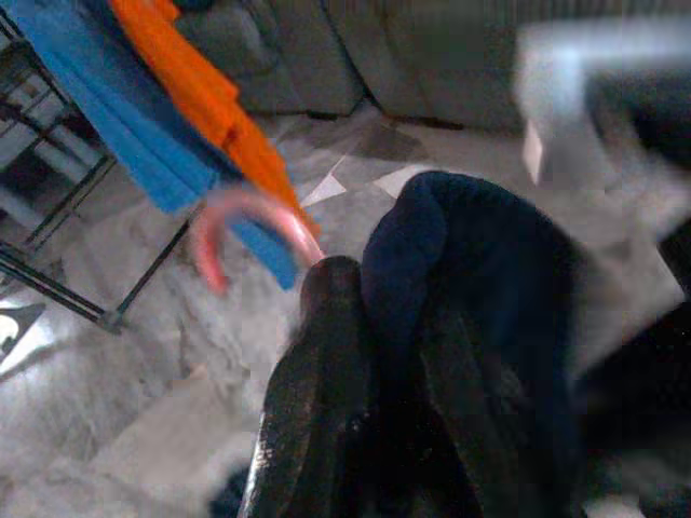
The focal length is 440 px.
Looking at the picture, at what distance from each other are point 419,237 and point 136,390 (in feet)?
3.706

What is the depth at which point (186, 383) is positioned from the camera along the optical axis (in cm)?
98.2

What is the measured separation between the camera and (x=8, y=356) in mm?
1296

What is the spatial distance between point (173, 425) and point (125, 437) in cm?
13.0

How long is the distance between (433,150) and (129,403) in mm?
956

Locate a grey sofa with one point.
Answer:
(356,55)

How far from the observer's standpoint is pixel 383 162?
1.141m

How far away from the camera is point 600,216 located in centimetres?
85.7

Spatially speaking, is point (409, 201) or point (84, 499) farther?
point (84, 499)

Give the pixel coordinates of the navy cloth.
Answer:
[474, 313]

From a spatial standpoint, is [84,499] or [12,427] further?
[12,427]

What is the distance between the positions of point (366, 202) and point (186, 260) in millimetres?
545

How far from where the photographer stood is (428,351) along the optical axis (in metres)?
0.062

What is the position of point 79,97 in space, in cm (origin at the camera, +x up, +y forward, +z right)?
(22.3, 60.3, -37.6)

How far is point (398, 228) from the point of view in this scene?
0.248 feet

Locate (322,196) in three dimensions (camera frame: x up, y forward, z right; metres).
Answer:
(0.161, 1.158, -0.069)

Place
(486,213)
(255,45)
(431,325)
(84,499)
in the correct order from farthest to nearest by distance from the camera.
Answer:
(255,45)
(84,499)
(486,213)
(431,325)

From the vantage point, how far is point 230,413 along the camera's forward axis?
2.936ft

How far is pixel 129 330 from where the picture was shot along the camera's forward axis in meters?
1.156

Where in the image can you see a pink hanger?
(287,223)
